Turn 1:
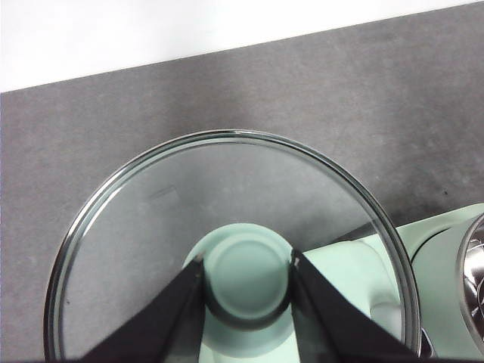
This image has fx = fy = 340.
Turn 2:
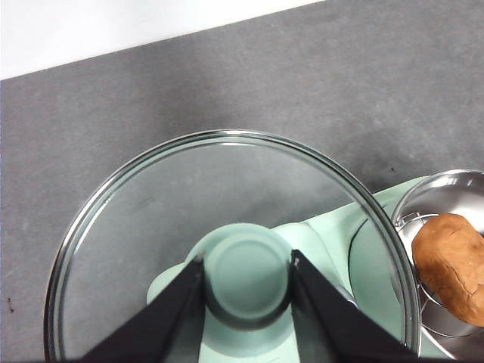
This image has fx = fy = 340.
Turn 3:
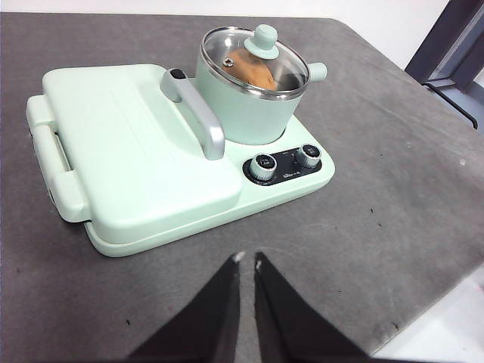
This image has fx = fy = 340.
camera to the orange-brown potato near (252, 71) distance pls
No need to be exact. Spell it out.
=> four hundred sixty-four millimetres
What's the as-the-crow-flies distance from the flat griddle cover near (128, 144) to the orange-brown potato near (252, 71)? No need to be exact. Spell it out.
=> one hundred ninety-four millimetres
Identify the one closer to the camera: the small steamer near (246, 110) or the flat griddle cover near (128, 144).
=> the flat griddle cover
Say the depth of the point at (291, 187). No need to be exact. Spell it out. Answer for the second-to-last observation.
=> four hundred seven millimetres
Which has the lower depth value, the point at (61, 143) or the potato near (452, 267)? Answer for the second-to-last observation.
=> the potato near (452, 267)
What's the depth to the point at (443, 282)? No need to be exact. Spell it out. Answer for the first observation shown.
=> two hundred seventy-two millimetres
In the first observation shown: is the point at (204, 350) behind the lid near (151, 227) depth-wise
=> no
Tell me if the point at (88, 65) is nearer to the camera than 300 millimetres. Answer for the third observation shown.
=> no
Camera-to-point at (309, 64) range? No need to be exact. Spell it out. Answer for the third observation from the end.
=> four hundred ninety-nine millimetres
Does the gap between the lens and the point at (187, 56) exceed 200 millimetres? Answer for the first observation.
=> yes
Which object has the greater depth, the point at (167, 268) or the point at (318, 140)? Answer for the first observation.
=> the point at (318, 140)
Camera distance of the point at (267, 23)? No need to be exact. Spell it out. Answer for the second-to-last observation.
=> five hundred twelve millimetres
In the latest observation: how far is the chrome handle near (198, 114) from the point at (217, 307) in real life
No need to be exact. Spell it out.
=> three hundred thirty millimetres
